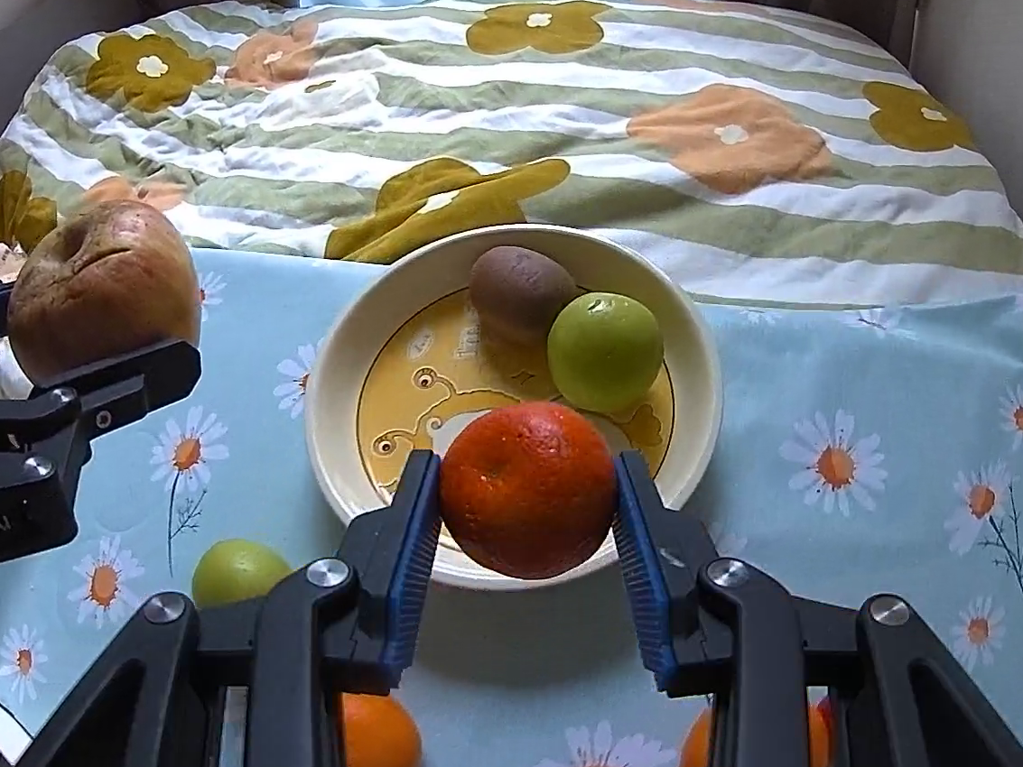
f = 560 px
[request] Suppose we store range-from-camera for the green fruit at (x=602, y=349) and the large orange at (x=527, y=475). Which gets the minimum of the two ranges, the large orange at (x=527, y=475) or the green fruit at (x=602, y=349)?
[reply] the large orange
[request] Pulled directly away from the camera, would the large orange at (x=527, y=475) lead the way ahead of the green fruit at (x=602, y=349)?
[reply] no
